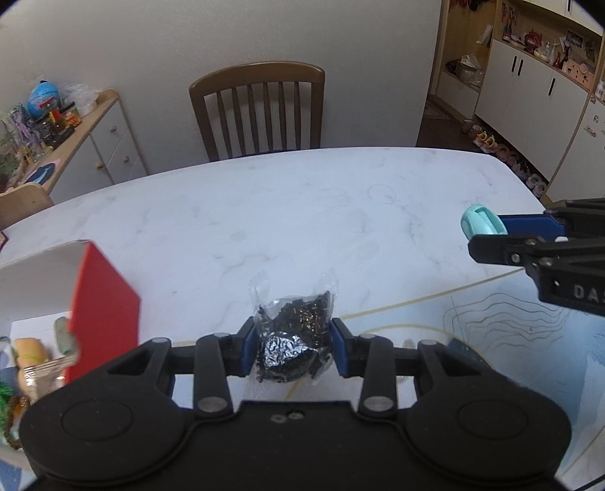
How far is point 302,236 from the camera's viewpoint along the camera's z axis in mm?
344

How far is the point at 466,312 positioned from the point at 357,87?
3.393ft

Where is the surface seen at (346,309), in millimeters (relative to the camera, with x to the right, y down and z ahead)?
(51, 54, 284)

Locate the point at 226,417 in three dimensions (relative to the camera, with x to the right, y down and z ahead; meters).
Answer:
(-0.016, 0.036, 0.055)

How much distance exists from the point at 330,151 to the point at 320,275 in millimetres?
250

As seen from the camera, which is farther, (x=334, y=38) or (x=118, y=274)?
(x=334, y=38)

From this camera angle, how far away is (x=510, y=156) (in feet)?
5.544

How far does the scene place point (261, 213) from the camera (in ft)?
1.210

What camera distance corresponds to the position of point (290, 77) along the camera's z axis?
0.789 m

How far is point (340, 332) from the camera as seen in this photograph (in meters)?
0.124

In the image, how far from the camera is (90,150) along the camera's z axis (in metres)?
0.606

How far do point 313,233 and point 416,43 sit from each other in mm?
1072

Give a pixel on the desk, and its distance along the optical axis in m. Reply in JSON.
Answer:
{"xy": [302, 211], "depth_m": 0.370}

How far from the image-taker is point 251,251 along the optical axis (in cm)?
33.2

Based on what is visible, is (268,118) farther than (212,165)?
Yes

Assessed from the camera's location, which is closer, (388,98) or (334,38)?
(334,38)

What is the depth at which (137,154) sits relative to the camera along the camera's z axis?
3.134 feet

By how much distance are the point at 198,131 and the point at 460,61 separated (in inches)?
97.78
